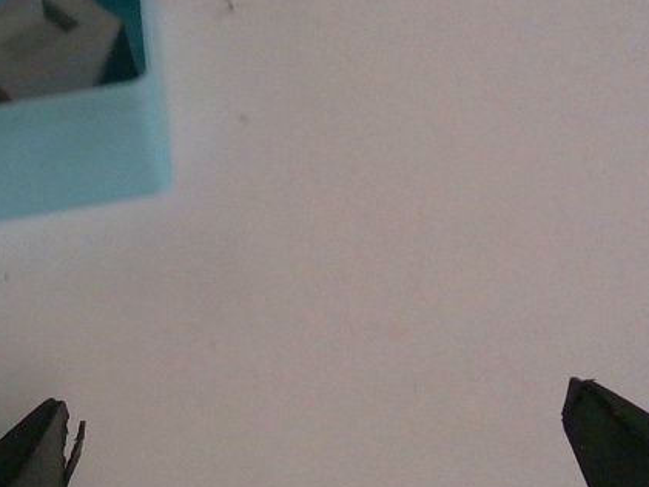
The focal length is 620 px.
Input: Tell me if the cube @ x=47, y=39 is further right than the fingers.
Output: no
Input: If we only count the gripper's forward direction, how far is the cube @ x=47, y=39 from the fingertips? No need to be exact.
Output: Close to 14 inches.
